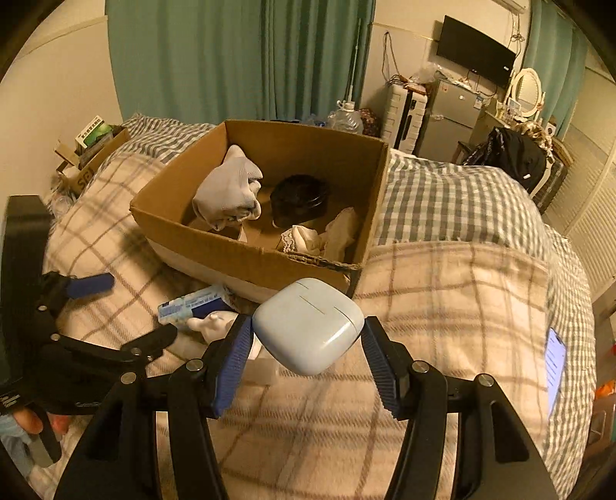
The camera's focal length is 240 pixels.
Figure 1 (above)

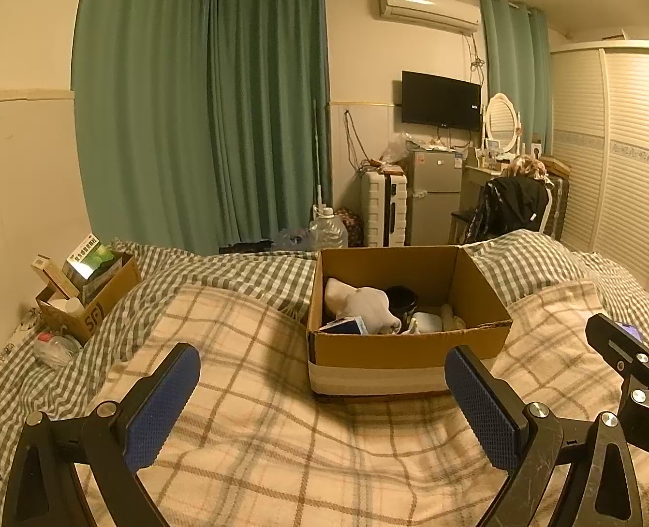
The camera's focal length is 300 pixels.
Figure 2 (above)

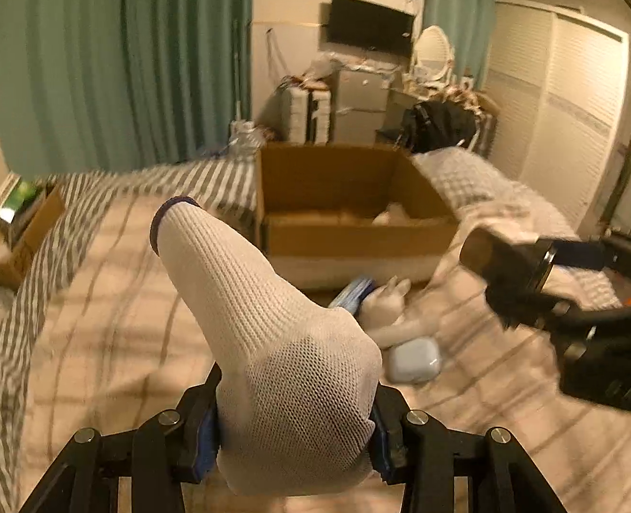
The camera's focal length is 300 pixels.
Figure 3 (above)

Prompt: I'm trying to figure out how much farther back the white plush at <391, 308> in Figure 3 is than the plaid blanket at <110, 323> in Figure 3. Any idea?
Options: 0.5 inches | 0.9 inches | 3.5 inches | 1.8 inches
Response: 3.5 inches

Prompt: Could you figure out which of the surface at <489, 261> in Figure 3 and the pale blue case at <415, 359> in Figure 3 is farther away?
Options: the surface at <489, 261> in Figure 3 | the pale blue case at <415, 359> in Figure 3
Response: the pale blue case at <415, 359> in Figure 3

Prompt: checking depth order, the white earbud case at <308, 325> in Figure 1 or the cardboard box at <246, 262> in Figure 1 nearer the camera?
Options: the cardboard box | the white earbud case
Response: the white earbud case

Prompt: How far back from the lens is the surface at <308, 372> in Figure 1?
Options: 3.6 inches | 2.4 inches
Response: 3.6 inches

